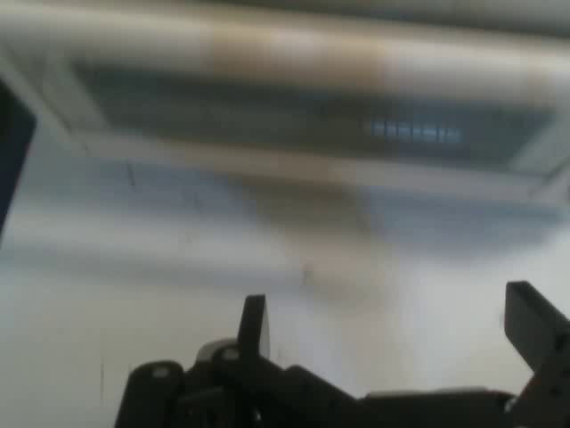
The offset in depth of the spot at column 463, row 279 relative to the spot at column 120, row 20 is 17 cm.
Measured from the camera, the spot at column 326, row 255 is 48 cm away.
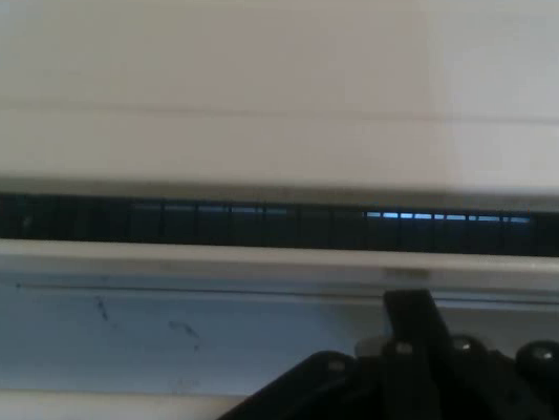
Measured from the camera, the spot at column 557, row 207 is 18 cm away.
